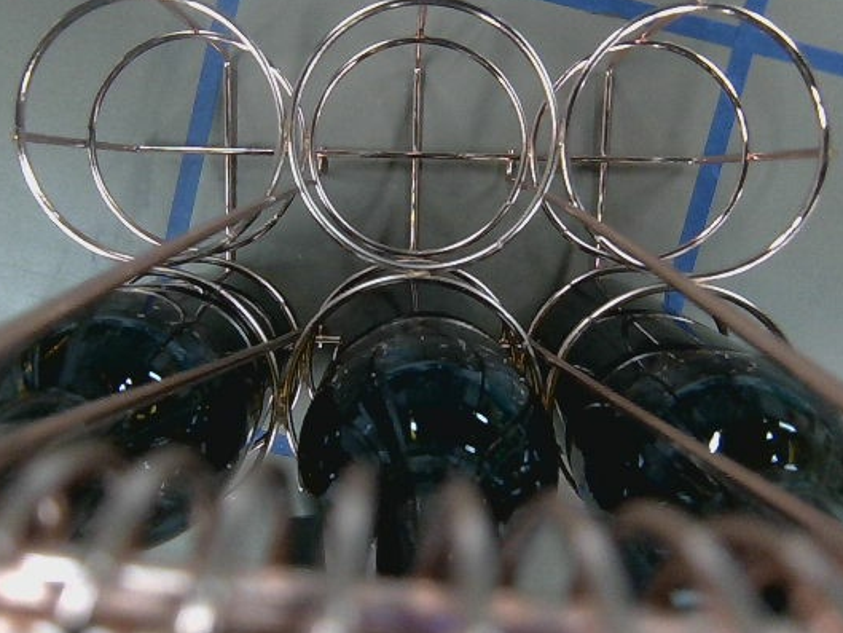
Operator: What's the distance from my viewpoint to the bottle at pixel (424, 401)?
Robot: 7 inches.
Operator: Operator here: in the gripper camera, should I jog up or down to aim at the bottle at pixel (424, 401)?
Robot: Up.
